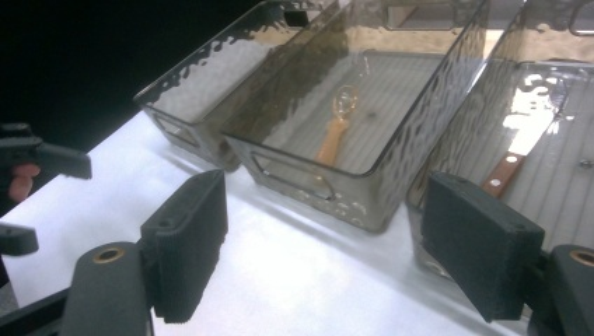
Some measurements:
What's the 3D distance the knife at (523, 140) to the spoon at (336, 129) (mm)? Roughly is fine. 165
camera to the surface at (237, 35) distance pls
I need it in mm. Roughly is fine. 473
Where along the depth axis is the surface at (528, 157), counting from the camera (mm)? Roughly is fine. 244
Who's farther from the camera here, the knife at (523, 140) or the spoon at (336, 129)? spoon
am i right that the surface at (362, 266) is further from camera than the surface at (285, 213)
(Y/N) N.
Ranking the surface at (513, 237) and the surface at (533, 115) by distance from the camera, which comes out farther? surface at (533, 115)
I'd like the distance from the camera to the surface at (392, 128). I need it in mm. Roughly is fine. 313
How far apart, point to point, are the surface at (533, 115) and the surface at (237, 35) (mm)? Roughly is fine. 398
